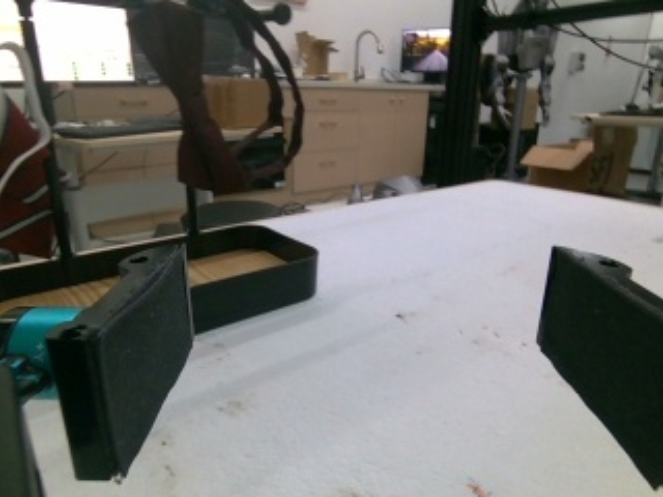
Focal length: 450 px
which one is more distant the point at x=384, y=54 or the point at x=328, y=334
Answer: point at x=384, y=54
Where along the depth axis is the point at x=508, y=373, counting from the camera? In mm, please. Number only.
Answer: 233
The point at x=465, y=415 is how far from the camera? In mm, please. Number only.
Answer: 202
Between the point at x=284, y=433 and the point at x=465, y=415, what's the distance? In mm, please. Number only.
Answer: 81
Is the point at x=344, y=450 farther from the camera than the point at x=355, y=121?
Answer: No
